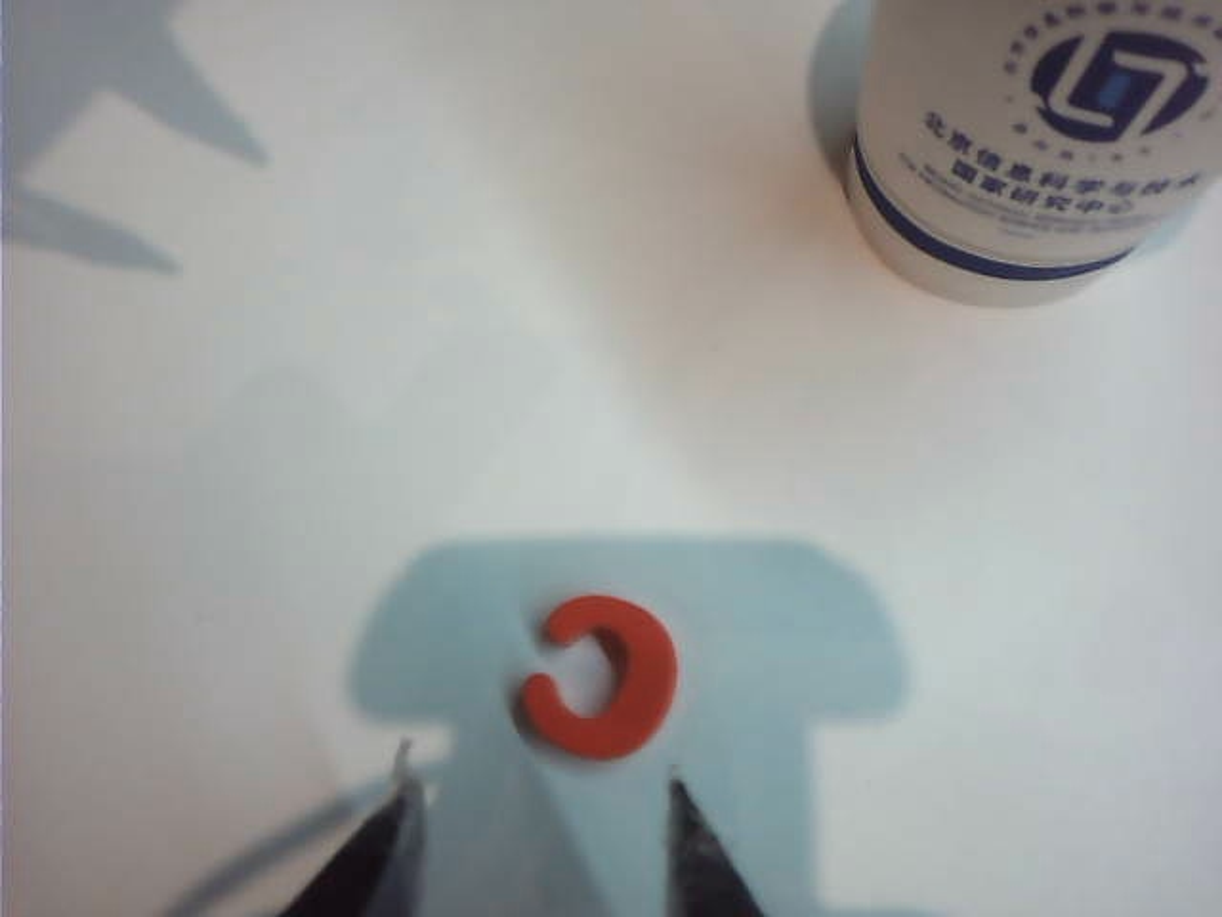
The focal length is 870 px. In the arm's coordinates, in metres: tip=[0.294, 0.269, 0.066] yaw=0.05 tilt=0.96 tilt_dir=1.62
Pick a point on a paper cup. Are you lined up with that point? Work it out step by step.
Paper cup: at (1024, 151)
Spot straight below the gripper: (561, 803)
Gap right in the picture ≈ 0.060 m
Gap up in the picture ≈ 0.080 m
Picture right, in the arm's axes = (cos(yaw), sin(yaw)) = (cos(0.05), sin(0.05)) = (0.999, 0.050)
Picture up, in the arm's axes = (-sin(yaw), cos(yaw)) = (-0.050, 0.999)
Move = gap right × picture right + gap up × picture up = 0.060 × (0.999, 0.050) + 0.080 × (-0.050, 0.999) = (0.056, 0.083) m
Target = tip + move = (0.294, 0.269) + (0.056, 0.083) = (0.350, 0.352) m
Distance to move = √(0.056² + 0.083²) = 0.100 m
Lined up (within 0.02 m)? 0.100 ≥ 0.02, so no
